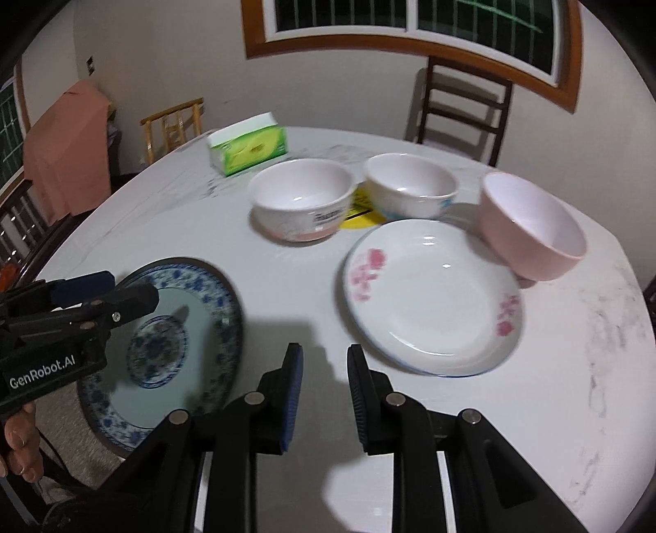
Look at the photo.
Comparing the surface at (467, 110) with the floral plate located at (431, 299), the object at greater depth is the surface at (467, 110).
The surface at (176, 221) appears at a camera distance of 325 mm.
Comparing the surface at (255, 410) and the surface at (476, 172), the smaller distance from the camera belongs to the surface at (255, 410).
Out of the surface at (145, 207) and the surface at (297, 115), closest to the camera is the surface at (145, 207).
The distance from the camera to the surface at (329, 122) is 1012 mm.
